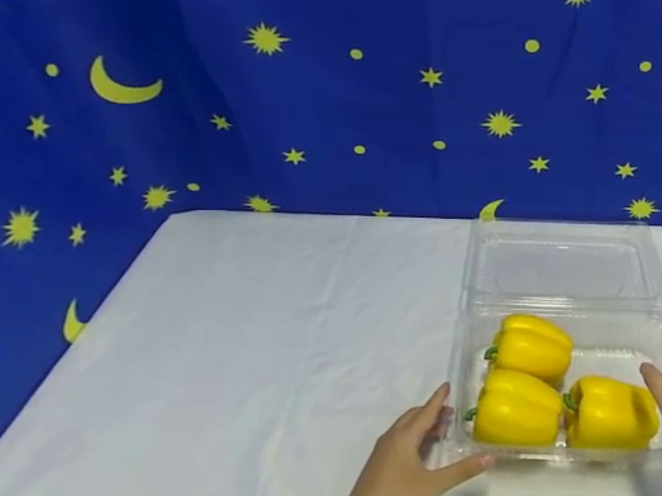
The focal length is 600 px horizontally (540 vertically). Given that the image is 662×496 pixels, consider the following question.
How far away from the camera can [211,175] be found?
33.26 inches

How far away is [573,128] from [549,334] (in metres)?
0.274

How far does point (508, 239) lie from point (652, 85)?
10.92 inches

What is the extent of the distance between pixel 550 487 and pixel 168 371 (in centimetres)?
40.5

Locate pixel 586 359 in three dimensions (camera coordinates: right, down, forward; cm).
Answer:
(26.1, 13.4, 59.7)

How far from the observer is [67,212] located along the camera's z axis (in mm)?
710

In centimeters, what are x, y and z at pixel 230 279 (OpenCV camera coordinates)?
(-11.1, 4.0, 79.0)

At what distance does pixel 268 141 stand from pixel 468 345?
0.361m

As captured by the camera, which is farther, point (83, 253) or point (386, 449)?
point (83, 253)

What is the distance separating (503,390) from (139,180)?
1.771ft

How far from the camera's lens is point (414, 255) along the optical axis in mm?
761

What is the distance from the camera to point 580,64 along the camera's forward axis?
0.591 m

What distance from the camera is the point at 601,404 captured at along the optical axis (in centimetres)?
49.2

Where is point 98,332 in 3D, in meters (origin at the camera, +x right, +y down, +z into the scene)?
(-0.237, 0.098, 0.764)

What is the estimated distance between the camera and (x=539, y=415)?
1.680ft

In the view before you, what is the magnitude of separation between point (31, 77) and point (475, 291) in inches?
19.68

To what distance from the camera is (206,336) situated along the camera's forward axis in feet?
2.391

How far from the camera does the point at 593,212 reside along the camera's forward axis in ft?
2.395

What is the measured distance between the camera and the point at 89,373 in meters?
0.725
